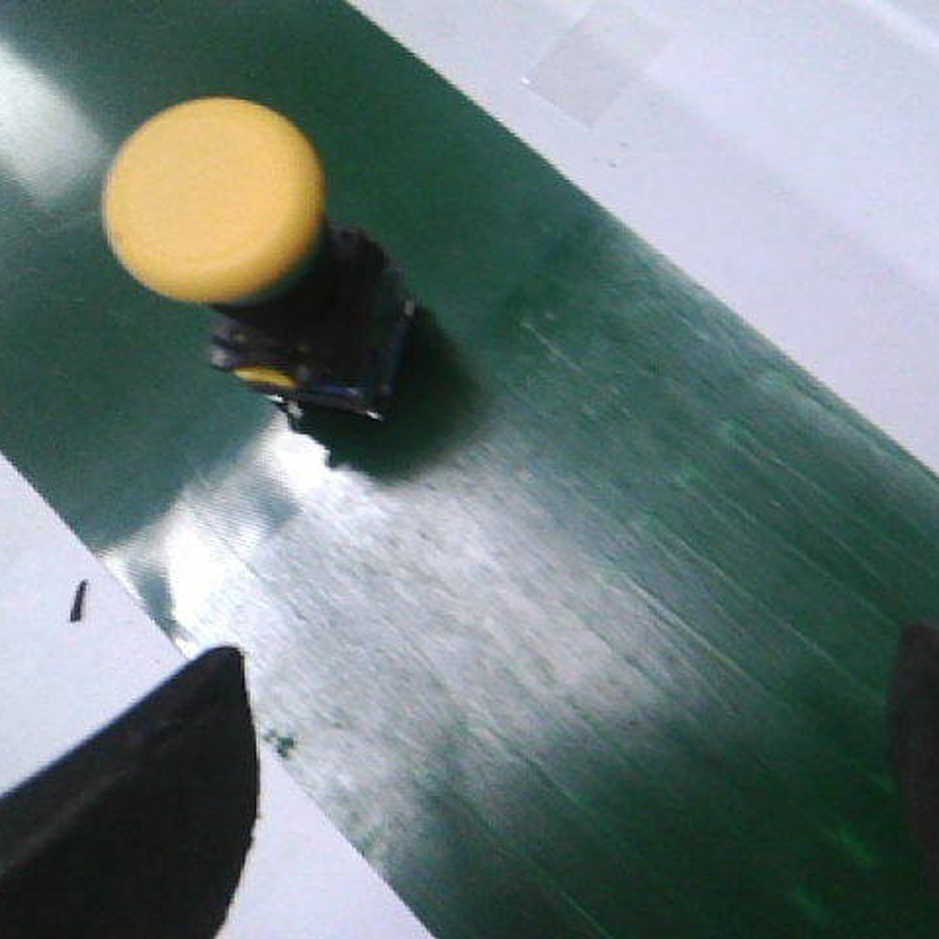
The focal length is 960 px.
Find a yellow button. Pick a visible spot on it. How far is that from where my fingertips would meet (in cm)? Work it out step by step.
Where the fingertips would meet: at (587, 711), depth ≈ 11.7 cm
Yellow button: at (214, 190), depth ≈ 15.7 cm
Forward = object depth - fingertip depth = 15.7 - 11.7 = 4.0 cm
Right of the fingertips ≈ -5.9 cm
Down from the fingertips ≈ -7.3 cm
Straight-line distance = √(forward² + right² + down²) = √(4.0² + (-5.9)² + (-7.3)²) = 10.2 cm
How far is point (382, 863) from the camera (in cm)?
20.1
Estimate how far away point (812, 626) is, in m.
0.209
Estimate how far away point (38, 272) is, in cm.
24.8
